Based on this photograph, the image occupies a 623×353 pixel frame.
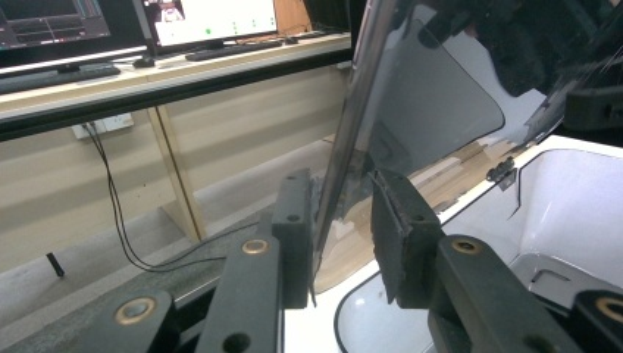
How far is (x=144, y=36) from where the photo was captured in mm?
1338

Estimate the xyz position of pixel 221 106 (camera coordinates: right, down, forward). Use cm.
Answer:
(-37.6, -29.0, 131.6)

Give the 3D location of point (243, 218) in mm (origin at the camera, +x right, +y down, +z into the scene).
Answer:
(-347, 209, 1608)

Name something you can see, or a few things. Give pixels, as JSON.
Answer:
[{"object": "lid", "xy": [441, 94]}]

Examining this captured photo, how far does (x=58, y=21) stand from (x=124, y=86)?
0.462 m

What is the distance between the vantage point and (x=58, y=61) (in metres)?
1.213

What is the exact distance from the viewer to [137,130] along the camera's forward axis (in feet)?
3.694

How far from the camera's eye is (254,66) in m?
0.952

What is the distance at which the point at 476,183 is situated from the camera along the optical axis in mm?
195

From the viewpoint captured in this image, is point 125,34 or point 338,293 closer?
point 338,293

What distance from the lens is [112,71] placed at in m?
1.209

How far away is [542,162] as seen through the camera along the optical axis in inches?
9.19

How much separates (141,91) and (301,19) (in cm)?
134.8

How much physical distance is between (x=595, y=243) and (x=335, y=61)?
1028 mm

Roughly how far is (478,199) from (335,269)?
0.111 metres

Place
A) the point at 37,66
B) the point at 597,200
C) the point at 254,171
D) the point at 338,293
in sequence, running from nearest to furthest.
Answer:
the point at 338,293, the point at 597,200, the point at 37,66, the point at 254,171

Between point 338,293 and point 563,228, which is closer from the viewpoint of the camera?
point 338,293

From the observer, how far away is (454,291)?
0.203ft
